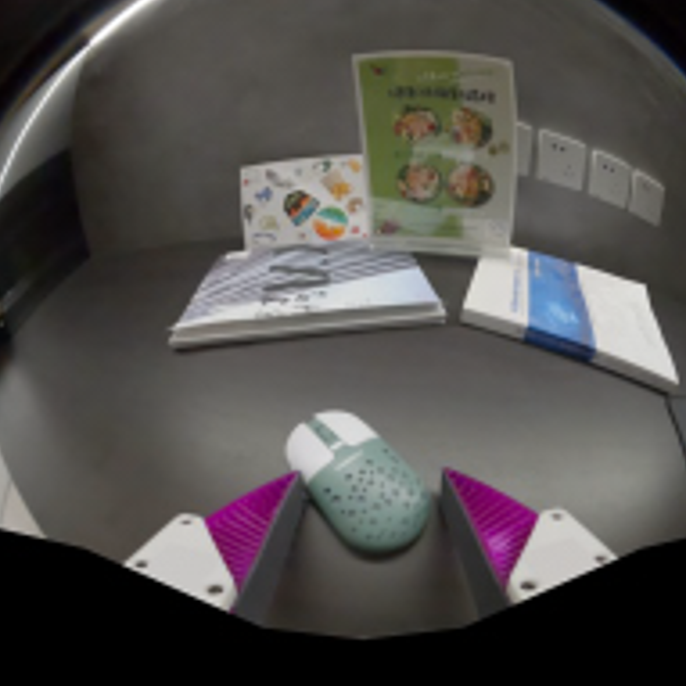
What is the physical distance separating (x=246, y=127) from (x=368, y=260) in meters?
0.343

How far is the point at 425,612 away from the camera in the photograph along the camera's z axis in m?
0.121

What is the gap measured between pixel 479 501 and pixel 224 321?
0.948ft

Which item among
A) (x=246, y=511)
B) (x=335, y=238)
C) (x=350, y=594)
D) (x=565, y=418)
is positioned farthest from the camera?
(x=335, y=238)

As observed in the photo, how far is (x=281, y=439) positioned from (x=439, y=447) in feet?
0.386

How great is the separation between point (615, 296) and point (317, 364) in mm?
424

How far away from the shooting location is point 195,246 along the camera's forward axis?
1.937ft

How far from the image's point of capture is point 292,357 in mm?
299

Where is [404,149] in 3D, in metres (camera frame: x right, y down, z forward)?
(0.077, -0.262, 0.358)

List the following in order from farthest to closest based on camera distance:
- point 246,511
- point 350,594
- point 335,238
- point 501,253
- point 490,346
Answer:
point 335,238, point 501,253, point 490,346, point 350,594, point 246,511

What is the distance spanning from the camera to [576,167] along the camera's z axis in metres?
0.333

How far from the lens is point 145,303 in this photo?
1.367 feet

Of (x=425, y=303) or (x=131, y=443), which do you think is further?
(x=425, y=303)

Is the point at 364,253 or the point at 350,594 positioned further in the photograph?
the point at 364,253

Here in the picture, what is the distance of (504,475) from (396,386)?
117 millimetres

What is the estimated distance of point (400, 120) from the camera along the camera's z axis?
0.332 m

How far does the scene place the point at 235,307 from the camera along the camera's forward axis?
348 mm

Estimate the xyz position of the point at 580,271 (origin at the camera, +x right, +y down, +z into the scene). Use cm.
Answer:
(36.1, -11.6, 37.1)

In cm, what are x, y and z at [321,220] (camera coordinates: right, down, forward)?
(-3.7, -19.8, 48.2)

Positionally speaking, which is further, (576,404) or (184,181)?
(184,181)

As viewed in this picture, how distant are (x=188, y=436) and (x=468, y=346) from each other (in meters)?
0.273

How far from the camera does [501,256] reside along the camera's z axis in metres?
0.406

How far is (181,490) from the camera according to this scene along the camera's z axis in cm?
19.1
